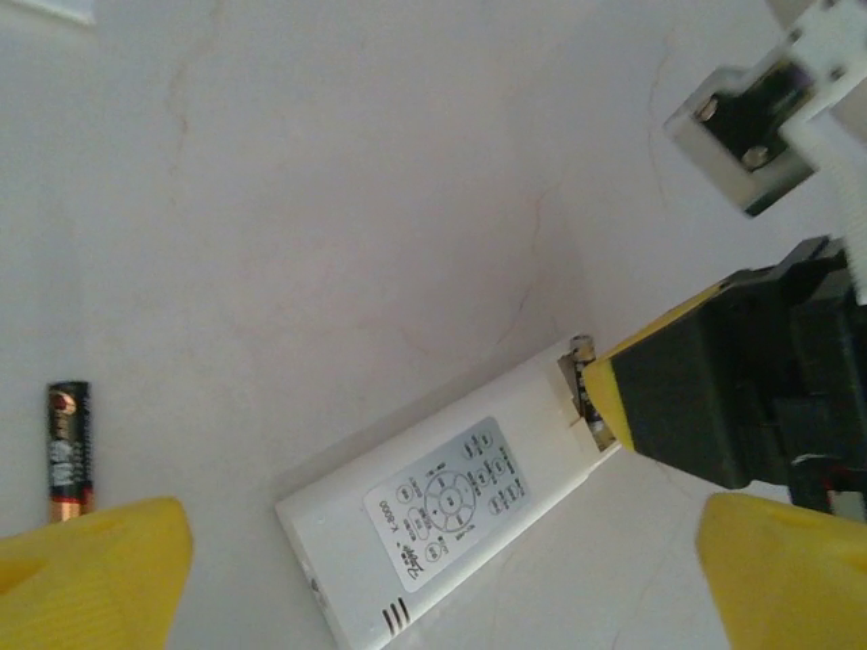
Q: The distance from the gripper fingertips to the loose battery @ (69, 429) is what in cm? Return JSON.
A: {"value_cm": 11.2}
